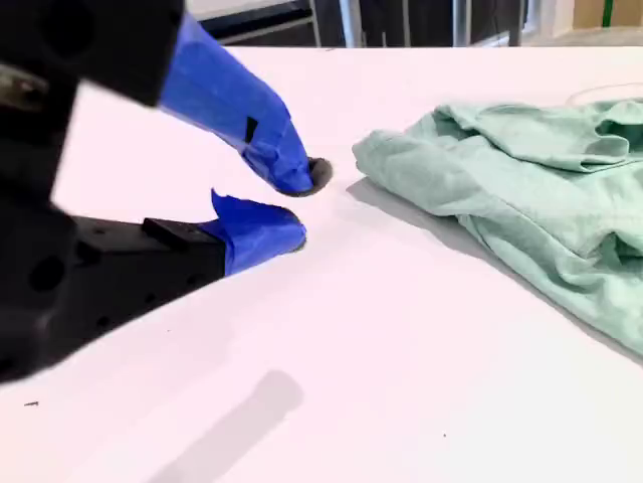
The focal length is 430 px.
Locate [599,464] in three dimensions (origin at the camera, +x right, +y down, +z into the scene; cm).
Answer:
(7.8, 7.8, 13.6)

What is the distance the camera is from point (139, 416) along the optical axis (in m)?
0.17

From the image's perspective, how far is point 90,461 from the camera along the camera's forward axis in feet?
0.51

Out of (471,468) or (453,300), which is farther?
(453,300)

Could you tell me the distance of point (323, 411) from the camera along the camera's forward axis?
162 mm

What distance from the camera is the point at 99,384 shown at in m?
0.19

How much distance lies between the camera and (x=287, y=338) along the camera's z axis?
0.20 m

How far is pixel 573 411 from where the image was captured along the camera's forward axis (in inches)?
5.95

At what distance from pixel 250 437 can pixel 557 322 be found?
13.2cm

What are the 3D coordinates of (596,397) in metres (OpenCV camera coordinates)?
(0.088, 0.063, 0.154)

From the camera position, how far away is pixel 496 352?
0.17m

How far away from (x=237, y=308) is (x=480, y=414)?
0.12m

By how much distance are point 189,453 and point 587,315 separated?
16.4 centimetres

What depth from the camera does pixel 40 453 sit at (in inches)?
6.39

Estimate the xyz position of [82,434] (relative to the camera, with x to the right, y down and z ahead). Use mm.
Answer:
(-98, 83, 167)

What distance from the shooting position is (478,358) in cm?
17.3

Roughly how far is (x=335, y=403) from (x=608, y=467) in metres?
0.09

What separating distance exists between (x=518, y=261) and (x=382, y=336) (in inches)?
3.15
